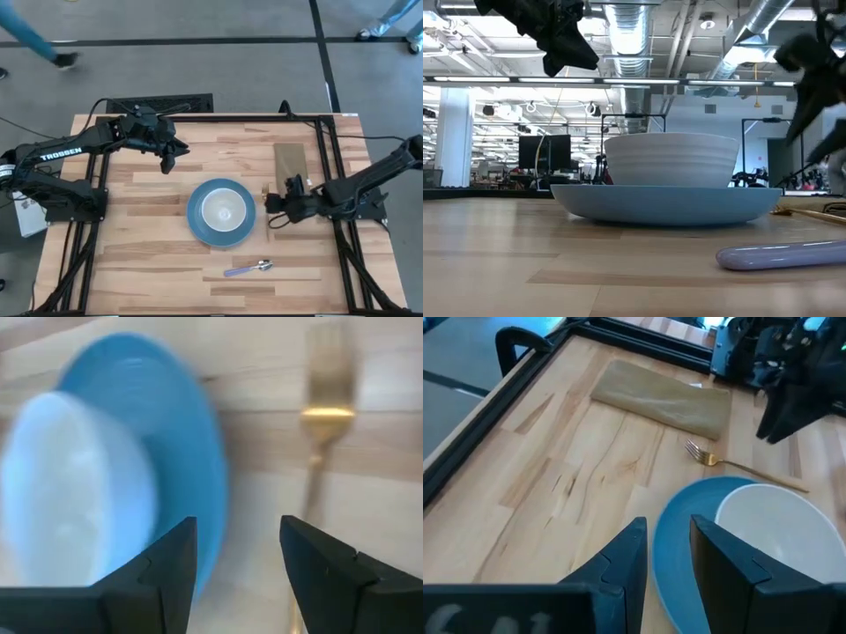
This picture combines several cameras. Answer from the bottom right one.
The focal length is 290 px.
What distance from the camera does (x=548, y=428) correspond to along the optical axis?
445mm

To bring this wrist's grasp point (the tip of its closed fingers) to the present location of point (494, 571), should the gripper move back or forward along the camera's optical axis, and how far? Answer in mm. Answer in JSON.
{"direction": "forward", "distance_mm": 203}

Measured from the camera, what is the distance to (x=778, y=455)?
492 millimetres

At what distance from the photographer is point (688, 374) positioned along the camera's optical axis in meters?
0.589

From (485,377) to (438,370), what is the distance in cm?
25.4

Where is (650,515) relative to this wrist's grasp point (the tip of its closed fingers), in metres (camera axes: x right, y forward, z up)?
(0.010, 0.274, -0.034)

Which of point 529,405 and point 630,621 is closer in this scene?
point 630,621

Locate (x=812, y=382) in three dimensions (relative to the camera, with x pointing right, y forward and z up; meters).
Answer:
(0.201, 0.315, 0.104)

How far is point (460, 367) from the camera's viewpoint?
67.69 inches

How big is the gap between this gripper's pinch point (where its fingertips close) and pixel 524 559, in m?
0.266

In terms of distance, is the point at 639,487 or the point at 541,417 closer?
the point at 639,487

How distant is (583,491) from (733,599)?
0.336 meters

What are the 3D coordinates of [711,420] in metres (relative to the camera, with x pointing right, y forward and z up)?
(0.137, 0.503, 0.097)

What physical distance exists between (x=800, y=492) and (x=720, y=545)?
446mm

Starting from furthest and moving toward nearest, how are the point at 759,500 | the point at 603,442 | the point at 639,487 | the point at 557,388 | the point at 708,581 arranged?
1. the point at 557,388
2. the point at 603,442
3. the point at 639,487
4. the point at 759,500
5. the point at 708,581

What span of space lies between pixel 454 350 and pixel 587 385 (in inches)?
69.32

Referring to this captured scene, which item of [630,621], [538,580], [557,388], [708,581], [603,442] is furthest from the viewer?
[557,388]

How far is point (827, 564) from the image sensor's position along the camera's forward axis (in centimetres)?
30.5

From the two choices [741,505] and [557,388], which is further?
[557,388]

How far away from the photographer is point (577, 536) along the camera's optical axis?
35.0cm

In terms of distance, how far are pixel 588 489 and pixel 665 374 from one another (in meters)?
0.315

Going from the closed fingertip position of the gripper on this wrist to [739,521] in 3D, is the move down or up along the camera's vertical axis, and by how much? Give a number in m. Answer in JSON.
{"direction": "down", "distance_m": 0.035}

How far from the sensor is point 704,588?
0.287 feet

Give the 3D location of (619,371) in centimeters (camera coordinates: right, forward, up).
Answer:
(-2.7, 53.7, 19.6)

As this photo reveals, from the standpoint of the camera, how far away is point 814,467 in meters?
0.489

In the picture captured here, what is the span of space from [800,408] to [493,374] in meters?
1.827

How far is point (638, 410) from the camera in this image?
493 mm
